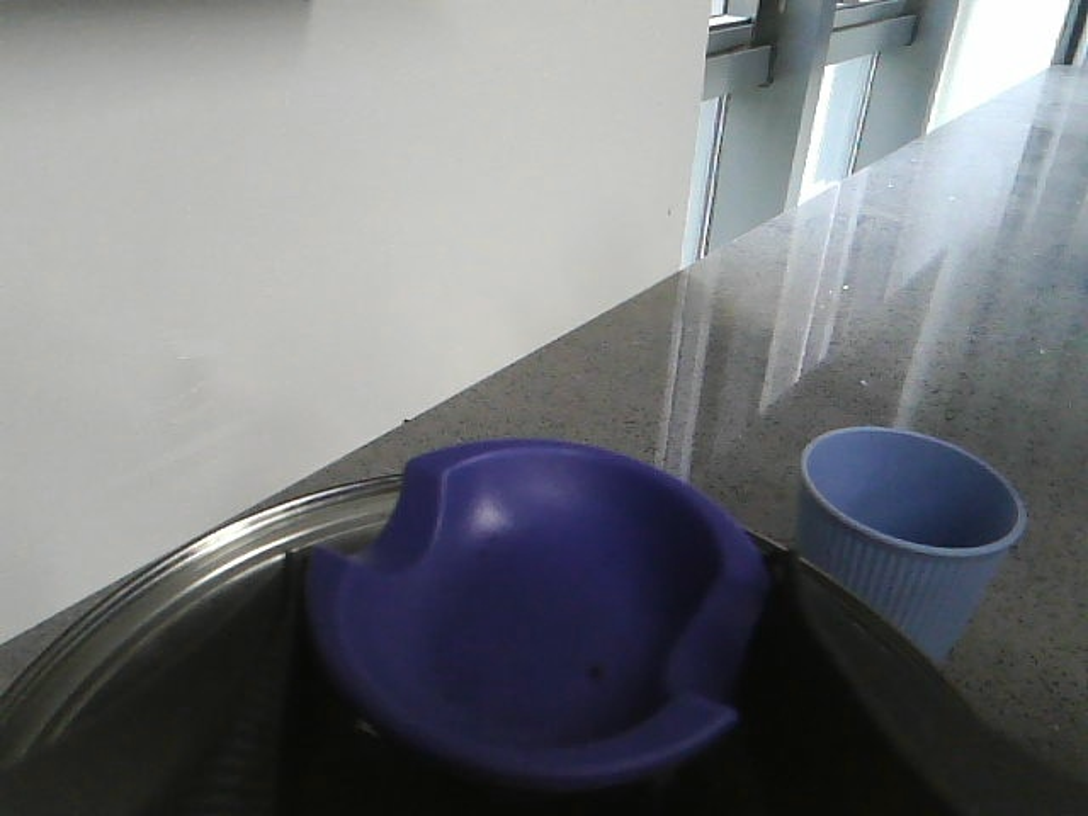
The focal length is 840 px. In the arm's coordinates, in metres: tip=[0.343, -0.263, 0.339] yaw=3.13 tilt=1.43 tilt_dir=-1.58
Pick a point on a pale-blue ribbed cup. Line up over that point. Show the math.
Pale-blue ribbed cup: at (912, 522)
Where the gripper would land: (542, 612)
Error right in the image: about 0.162 m
Error up in the image: about 0.202 m
Image right, in the arm's axes = (cos(yaw), sin(yaw)) = (cos(3.13), sin(3.13)) = (-1.000, 0.012)
Image up, in the arm's axes = (-sin(yaw), cos(yaw)) = (-0.012, -1.000)
Move = error right * image right + error up * image up = 0.162 * (-1.000, 0.012) + 0.202 * (-0.012, -1.000) = (-0.164, -0.200) m
Target = tip + move = (0.343, -0.263) + (-0.164, -0.200) = (0.179, -0.463) m
Length of the move = sqrt((-0.164)^2 + (-0.200)^2) = 0.259 m
Lined up already (within 0.02 m)? 0.259 >= 0.02, so no
